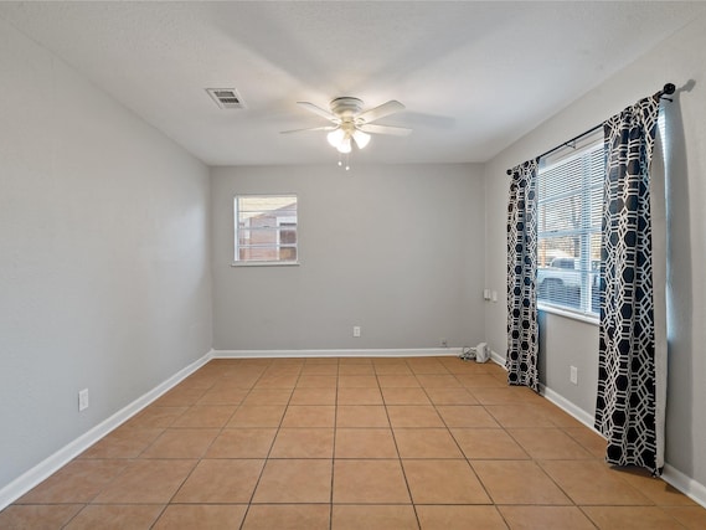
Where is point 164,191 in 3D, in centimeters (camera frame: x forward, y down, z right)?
(359, -74, -191)

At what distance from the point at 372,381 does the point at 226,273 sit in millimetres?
2443

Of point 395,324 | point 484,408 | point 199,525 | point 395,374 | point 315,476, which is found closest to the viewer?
point 199,525

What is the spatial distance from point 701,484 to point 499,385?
1836mm

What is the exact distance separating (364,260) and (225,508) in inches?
133

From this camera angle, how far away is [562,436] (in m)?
2.69

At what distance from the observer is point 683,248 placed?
205 cm

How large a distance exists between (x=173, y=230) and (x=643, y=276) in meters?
4.00

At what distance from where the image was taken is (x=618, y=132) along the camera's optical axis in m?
2.35

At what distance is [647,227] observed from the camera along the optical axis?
2.18 metres

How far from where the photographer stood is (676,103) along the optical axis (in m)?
2.08

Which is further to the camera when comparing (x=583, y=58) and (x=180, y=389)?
(x=180, y=389)

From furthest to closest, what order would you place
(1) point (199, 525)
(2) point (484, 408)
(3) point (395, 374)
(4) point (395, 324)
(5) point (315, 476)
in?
(4) point (395, 324) > (3) point (395, 374) > (2) point (484, 408) > (5) point (315, 476) > (1) point (199, 525)

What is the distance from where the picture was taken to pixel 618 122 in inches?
93.6

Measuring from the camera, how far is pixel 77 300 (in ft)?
7.84

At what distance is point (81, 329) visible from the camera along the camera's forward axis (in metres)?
2.42

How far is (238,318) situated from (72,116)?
304 centimetres

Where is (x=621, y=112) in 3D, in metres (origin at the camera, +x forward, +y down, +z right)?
(2.41, -1.01, 1.77)

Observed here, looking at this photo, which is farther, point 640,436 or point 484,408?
point 484,408

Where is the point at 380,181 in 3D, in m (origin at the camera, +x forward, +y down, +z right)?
(4.87, -1.13, 0.37)

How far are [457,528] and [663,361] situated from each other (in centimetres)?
151

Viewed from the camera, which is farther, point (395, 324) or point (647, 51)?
point (395, 324)

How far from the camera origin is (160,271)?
3499mm
